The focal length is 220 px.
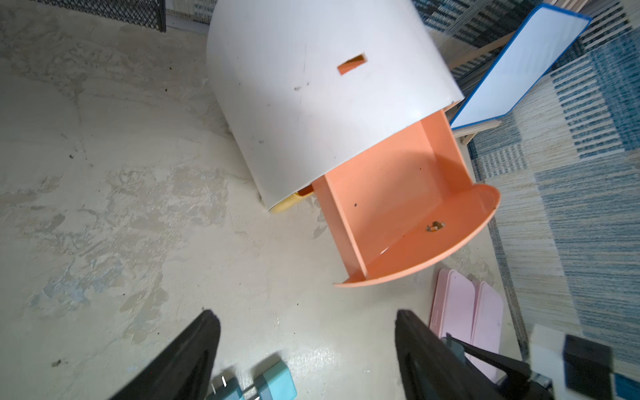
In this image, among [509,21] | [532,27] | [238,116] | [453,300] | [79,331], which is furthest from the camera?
[509,21]

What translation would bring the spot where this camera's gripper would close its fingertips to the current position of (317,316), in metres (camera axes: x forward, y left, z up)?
(0.262, -0.013, -0.132)

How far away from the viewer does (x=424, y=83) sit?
17.1 cm

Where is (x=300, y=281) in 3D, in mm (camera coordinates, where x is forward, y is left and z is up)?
(357, 15, -130)

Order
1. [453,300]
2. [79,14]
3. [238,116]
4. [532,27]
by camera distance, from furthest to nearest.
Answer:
[453,300] → [532,27] → [79,14] → [238,116]

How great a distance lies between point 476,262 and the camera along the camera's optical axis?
563 millimetres

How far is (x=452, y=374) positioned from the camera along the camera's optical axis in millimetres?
62

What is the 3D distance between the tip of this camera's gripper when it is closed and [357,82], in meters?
0.147

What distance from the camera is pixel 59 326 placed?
0.236 metres

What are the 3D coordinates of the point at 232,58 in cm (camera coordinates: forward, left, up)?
(19.6, 6.7, 11.2)

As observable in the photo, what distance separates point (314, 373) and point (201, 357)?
0.330 meters

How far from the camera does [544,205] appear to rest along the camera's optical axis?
0.568 metres

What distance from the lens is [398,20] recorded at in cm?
17.6

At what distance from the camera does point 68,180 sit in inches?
10.34

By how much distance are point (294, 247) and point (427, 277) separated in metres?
0.311

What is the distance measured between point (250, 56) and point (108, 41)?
28.3 cm

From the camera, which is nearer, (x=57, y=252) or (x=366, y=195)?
(x=366, y=195)

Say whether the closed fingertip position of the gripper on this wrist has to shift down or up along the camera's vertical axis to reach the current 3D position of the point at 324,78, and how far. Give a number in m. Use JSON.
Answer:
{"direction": "up", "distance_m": 0.131}

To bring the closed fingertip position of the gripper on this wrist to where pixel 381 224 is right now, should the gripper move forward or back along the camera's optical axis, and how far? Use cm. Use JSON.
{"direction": "forward", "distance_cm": 13.0}

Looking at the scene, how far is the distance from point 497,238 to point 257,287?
709 mm

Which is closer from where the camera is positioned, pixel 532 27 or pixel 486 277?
pixel 532 27

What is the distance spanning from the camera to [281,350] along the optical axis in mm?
325

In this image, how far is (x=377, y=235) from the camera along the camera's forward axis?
0.723 ft

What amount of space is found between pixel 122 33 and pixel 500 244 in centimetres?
95.9

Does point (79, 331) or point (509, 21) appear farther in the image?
point (509, 21)

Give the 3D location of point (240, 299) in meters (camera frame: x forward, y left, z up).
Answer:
(0.316, 0.097, -0.138)

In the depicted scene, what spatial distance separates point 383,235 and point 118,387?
327 millimetres
